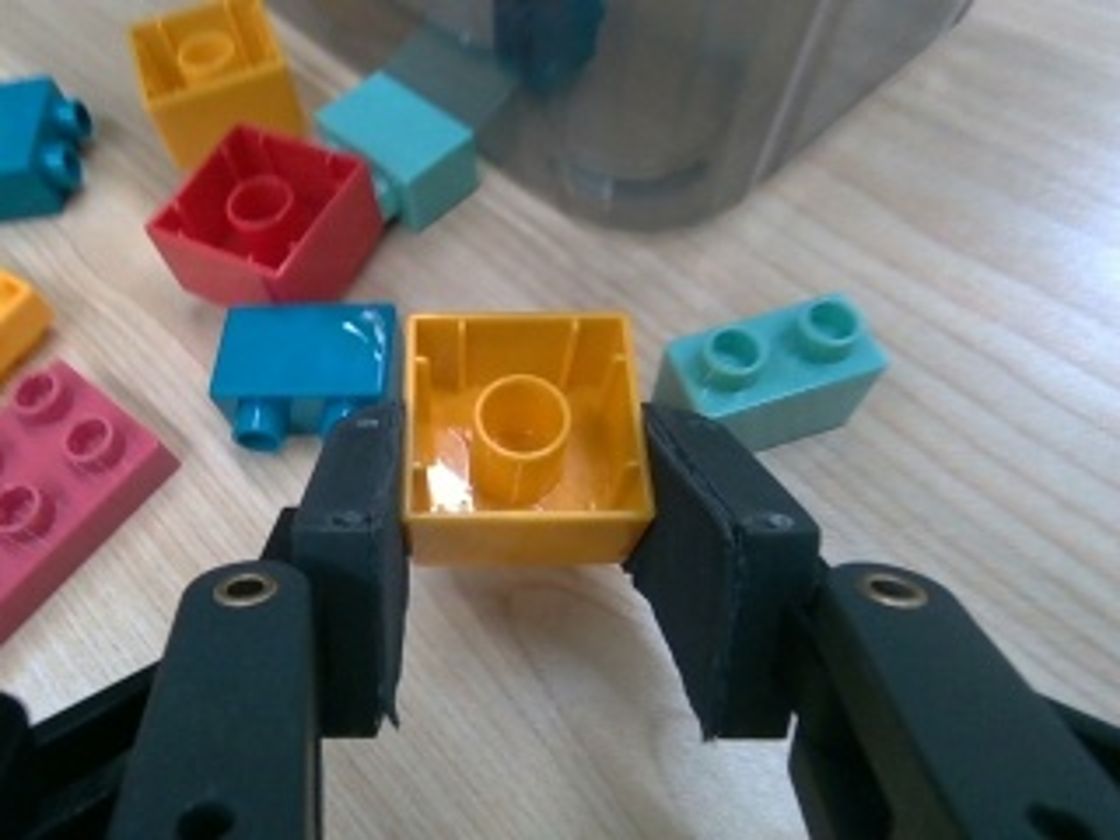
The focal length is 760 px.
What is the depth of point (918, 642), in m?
0.060
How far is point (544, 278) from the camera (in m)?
0.156
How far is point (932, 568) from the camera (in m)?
0.120
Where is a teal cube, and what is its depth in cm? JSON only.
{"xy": [404, 145], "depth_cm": 15.8}
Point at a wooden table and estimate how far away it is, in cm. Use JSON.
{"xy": [1051, 351], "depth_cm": 13.7}
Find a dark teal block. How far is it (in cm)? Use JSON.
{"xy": [15, 145], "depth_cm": 16.9}
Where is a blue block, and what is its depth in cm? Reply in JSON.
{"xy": [299, 365], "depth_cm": 13.2}
